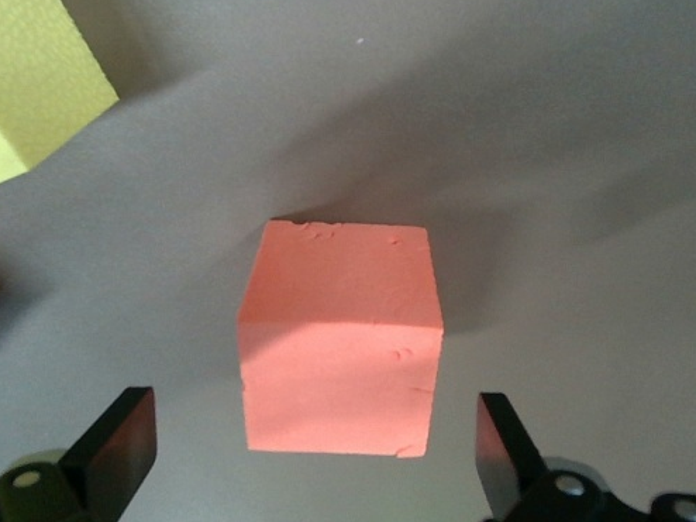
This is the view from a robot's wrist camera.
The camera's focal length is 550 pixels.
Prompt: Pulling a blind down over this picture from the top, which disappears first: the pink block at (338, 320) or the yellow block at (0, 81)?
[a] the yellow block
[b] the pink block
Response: a

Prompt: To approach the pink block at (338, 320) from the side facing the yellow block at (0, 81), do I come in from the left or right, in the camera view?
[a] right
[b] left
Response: b

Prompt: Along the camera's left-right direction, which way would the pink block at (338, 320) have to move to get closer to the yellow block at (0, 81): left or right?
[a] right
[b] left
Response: b

